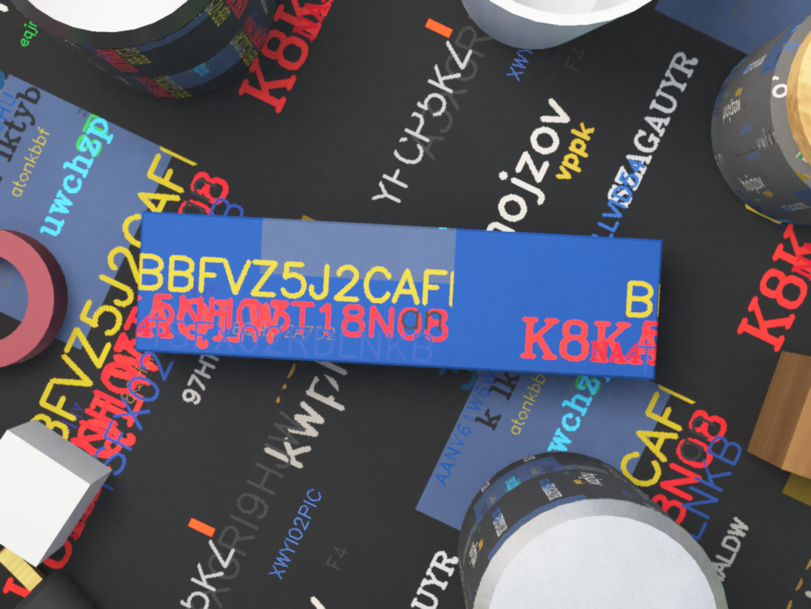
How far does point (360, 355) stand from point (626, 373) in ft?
0.296

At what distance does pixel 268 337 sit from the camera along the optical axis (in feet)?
1.434

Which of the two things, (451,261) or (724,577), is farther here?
(724,577)

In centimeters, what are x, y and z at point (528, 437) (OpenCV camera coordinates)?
(4.5, 4.9, 47.7)

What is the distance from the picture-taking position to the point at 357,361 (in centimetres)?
43.7

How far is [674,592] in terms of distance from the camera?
0.368m

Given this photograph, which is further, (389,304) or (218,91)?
(218,91)

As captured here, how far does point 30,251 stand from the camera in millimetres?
457

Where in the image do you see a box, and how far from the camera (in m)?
[398,295], 0.437 m

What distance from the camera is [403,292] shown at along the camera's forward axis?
43.7 cm

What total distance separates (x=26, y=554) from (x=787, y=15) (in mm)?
332

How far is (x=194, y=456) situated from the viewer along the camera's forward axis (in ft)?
1.566

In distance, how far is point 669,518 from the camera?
0.372 meters

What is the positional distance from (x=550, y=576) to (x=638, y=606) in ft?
0.087

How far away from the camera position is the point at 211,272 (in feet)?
1.432

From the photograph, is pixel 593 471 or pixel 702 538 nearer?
pixel 593 471

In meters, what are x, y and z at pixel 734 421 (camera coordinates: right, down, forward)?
(0.121, 0.043, 0.477)

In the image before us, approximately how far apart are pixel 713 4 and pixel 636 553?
215mm
